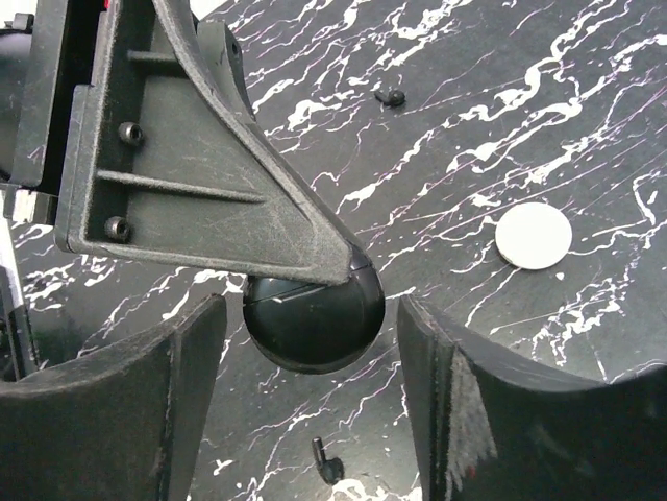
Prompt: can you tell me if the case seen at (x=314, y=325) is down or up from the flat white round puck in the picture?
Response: down

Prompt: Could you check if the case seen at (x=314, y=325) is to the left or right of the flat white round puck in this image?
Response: left

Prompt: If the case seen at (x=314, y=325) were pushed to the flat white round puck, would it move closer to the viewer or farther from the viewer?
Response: farther

